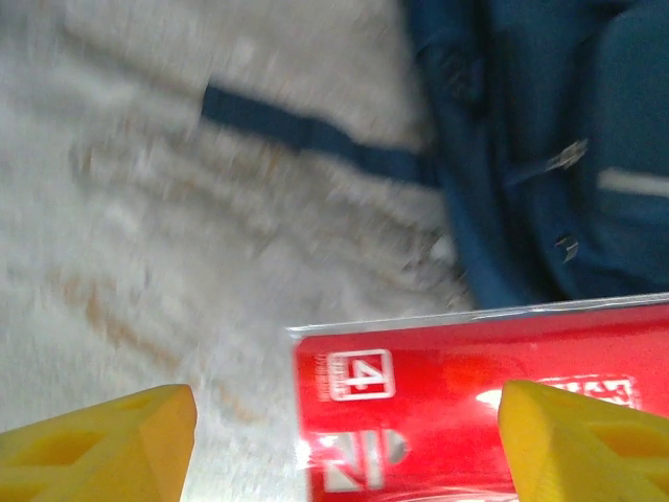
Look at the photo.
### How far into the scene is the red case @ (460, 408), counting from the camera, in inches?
The red case @ (460, 408) sits about 5.7 inches away.

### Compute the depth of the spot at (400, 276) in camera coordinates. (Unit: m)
Close to 0.269 meters.

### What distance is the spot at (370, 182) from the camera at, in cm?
26.5 centimeters from the camera.

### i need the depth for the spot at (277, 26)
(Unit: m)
It's 0.243 meters away.

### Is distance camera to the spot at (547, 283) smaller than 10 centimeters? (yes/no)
No.

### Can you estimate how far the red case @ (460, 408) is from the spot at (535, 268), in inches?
Estimated: 5.4 inches.

